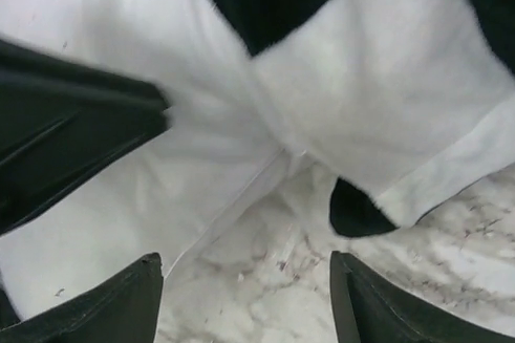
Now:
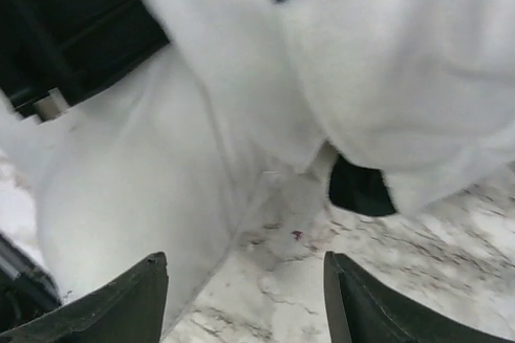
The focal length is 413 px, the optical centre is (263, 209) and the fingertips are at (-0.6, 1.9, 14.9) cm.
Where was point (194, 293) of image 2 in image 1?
[192, 320]
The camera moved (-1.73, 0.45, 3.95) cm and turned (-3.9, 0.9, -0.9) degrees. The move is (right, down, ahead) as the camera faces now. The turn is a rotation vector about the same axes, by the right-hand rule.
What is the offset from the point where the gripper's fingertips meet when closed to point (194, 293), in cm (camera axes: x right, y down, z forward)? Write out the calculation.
Match in image 1: (192, 320)
Lens distortion: small
Without the rotation = (192, 320) rotated by (3.9, -0.9, 0.9) degrees = (185, 289)
Parallax in x = 185 - 194 = -9 px, too small to triangulate
Estimated depth ≈ 24.0 cm
Right of the camera = (x - centre x) × depth / focal length = (194 - 263) × 24.0 / 413 = -4.0 cm
Down from the camera = (y - centre y) × depth / focal length = (293 - 209) × 24.0 / 413 = 4.9 cm
From the fingertips = (right, down, depth) - fingertips = (-4.0, 4.9, 24.0) - (-0.6, 1.9, 14.9) = (-3.4, 3.0, 9.1) cm
Between the fingers? no
